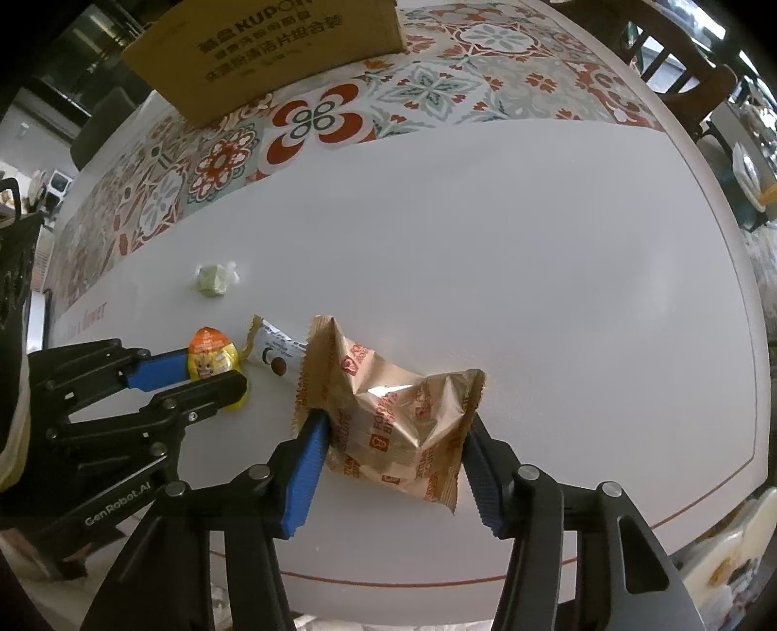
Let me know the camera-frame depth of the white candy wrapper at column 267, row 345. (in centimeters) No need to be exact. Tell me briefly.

Somewhere near 14 cm.

